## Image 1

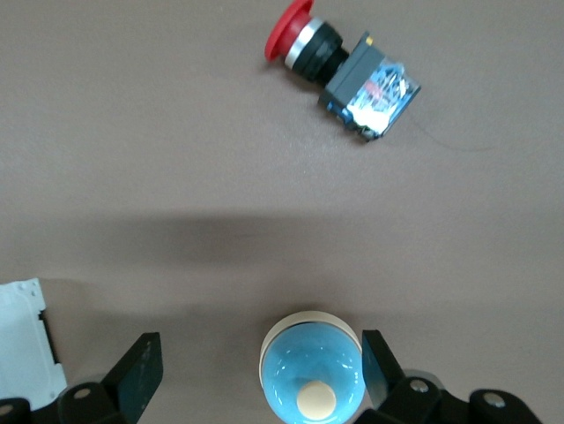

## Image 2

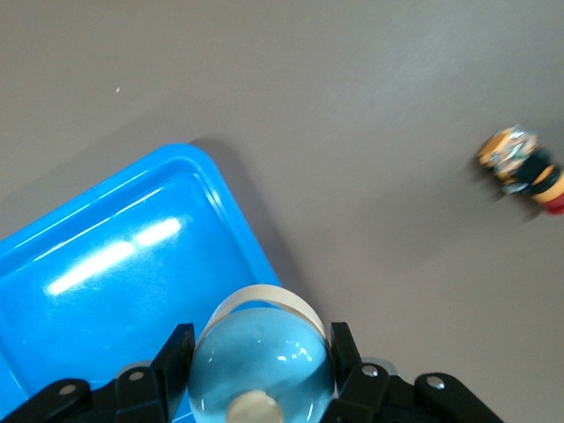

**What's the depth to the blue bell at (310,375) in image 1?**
0.175 metres

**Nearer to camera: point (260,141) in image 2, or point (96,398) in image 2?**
point (96,398) in image 2

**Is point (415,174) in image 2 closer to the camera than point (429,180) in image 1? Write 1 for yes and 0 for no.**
0

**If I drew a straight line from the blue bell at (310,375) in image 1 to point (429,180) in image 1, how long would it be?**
0.129 metres

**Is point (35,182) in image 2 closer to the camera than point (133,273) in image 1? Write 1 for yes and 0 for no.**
0

